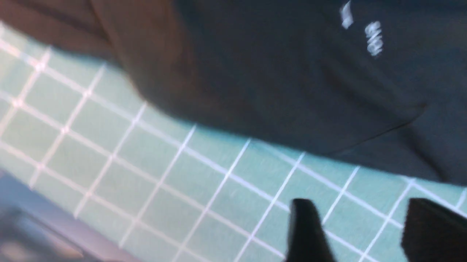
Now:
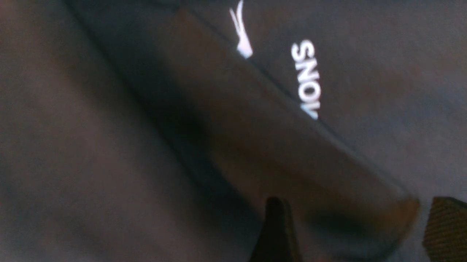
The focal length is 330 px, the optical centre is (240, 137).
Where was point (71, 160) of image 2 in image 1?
[268, 53]
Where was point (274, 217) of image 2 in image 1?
on the gripper
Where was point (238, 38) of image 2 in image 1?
[349, 11]
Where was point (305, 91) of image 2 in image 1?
[375, 38]
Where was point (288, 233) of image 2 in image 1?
on the gripper
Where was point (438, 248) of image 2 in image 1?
on the gripper
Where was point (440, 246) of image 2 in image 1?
on the gripper
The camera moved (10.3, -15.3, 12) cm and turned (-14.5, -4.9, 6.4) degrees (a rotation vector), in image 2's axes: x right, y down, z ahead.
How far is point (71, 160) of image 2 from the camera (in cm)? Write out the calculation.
In image 1: (268, 53)
Lens distortion: small
Without the rotation = (268, 53) rotated by (14.5, 4.9, -6.4) degrees = (286, -50)
Shift in x = 286 - 71 = 215 px
Pixels from centre = 286 - 240 = 46 px
Depth = (focal length * move right - pixels from centre * move ahead) / shift = (330 * 10.3 - 46 * 12) / 215 = (3399 - 552) / 215 = 2847 / 215 = 13.2 cm
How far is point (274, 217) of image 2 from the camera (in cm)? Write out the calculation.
In image 1: it moves with the camera, so can't triangulate
Estimated depth ~ 9.7 cm
